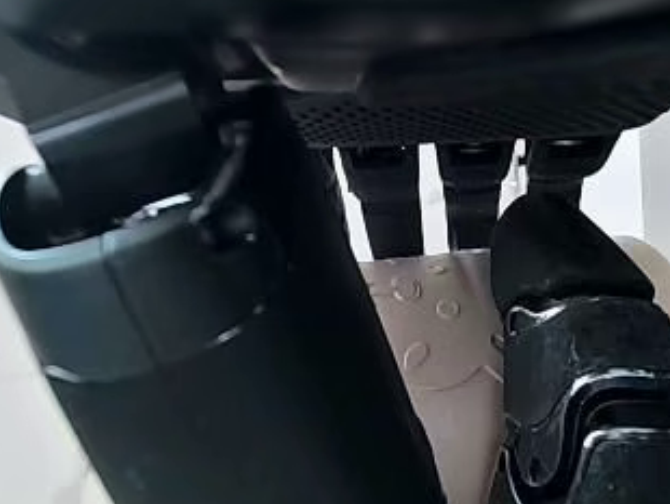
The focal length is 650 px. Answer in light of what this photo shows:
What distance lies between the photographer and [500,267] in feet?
0.350

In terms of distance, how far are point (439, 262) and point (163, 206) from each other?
0.257 ft

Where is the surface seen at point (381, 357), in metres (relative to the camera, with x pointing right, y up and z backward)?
(0.005, -0.012, -0.070)

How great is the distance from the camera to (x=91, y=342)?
5.7cm

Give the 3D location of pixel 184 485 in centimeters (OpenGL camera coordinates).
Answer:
(-1.4, -2.2, -6.1)

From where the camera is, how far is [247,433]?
6.0 cm

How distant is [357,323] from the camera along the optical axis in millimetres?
67

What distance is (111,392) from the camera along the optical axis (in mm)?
58

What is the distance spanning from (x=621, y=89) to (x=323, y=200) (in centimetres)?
3.2

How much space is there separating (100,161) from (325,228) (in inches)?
0.83

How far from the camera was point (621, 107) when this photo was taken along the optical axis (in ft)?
0.232

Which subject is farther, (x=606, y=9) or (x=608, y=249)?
(x=608, y=249)

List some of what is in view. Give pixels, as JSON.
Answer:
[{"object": "cup", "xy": [446, 329]}]

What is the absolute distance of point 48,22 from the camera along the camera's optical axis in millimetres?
54

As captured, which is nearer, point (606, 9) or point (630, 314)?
point (606, 9)

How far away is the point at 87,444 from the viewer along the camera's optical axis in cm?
6.2

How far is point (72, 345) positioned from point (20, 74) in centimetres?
2.3

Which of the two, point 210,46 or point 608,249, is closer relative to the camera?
point 210,46
